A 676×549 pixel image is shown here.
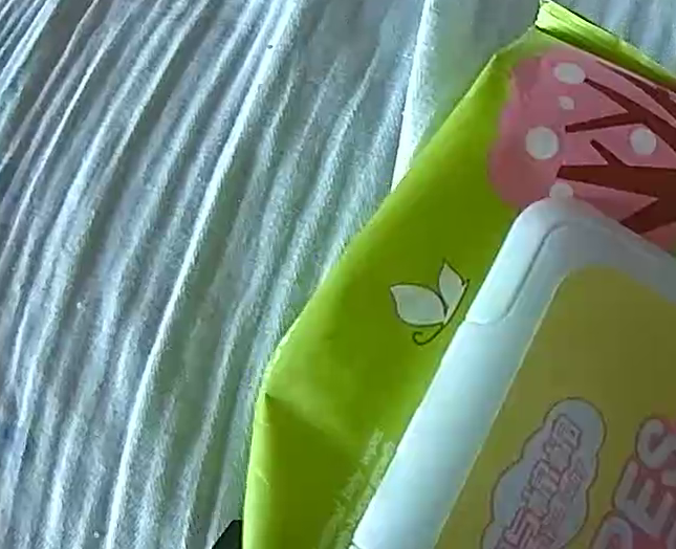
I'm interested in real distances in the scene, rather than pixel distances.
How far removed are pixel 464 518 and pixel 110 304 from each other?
98 millimetres

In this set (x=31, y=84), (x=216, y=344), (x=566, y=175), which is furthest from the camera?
(x=31, y=84)

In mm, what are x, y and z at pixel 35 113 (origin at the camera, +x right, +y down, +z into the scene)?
(-92, -49, 174)

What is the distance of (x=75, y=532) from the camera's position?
0.128 metres

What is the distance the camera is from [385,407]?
9.4 cm

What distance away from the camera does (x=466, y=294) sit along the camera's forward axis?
0.098 meters

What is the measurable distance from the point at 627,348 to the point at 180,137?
118mm

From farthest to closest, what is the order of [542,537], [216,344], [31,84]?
[31,84] > [216,344] > [542,537]

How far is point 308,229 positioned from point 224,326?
2.7cm

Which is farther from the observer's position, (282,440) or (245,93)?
(245,93)

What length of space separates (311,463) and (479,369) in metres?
0.029

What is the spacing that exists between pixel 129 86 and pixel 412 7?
7.9 centimetres

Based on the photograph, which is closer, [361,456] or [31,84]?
[361,456]

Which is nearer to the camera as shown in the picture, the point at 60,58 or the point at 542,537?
the point at 542,537

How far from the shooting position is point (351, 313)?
0.099m

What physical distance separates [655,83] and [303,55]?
0.285 feet

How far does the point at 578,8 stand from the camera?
151 mm

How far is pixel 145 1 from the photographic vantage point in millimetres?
181

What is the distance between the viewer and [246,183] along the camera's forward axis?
5.87 inches

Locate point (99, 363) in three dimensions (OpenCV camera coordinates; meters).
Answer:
(-0.056, 0.018, 0.141)

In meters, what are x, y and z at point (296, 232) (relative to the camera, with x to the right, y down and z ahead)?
(-0.009, -0.009, 0.142)

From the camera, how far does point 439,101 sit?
14.6 cm

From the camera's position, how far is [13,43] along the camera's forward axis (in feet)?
0.625
